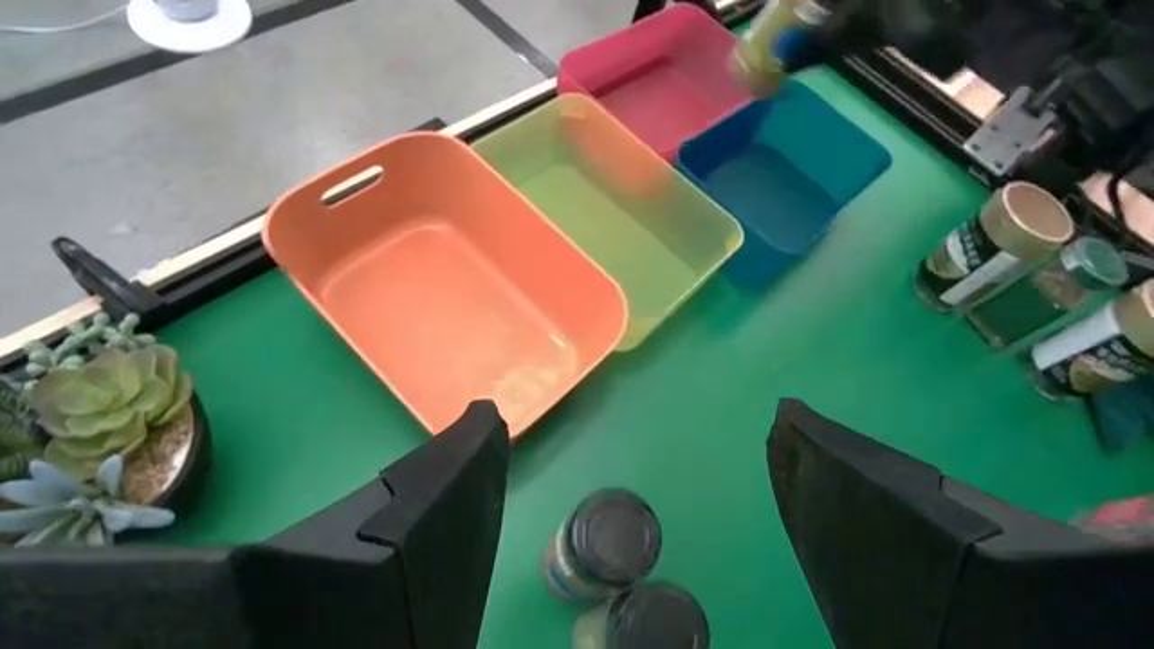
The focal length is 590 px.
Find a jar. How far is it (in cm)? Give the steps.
Pixel: (603, 550)
Opposite edges: (570, 518), (634, 581)
Size in the image = sqrt((634 - 570)^2 + (581 - 518)^2) = 90 px
Actual size ≈ 4.1 cm
Depth = focal length * actual size / size in the image = 590 * 4.1 / 90 = 26.9 cm
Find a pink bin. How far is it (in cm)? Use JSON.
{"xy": [651, 71], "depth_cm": 59.3}
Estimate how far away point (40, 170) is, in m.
1.33
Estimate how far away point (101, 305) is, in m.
0.35
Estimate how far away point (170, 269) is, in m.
0.38
